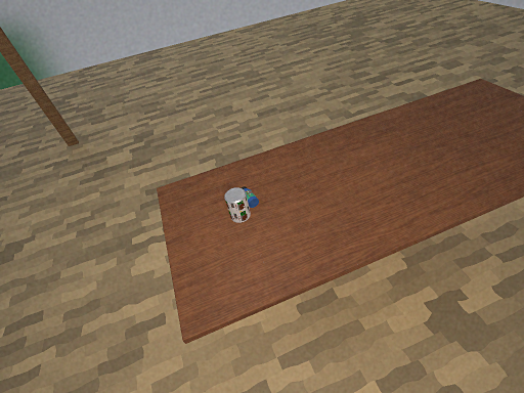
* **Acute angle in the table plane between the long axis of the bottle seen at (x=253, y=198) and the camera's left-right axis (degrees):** 61
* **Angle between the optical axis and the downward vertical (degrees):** 45
